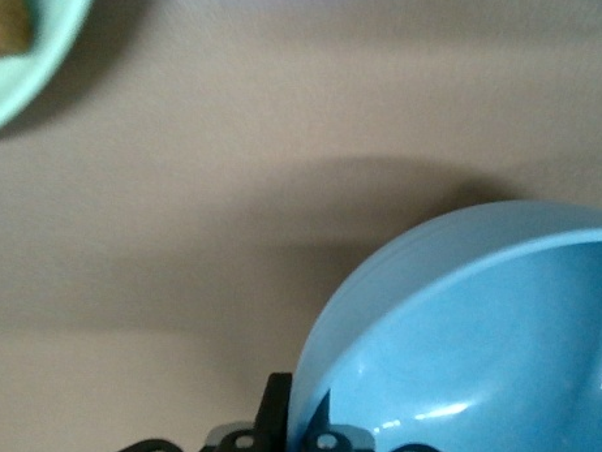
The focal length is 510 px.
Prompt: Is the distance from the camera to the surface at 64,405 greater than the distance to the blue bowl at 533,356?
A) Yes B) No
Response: A

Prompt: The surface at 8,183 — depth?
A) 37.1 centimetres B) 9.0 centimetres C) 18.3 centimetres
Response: C

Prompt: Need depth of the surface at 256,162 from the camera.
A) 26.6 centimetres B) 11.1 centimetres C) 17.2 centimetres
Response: C

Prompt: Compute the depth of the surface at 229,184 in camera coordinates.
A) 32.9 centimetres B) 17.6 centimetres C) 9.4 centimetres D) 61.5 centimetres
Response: B

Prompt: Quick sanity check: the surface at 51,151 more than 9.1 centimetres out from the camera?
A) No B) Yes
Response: B

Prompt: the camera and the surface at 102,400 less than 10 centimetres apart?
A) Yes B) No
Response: B

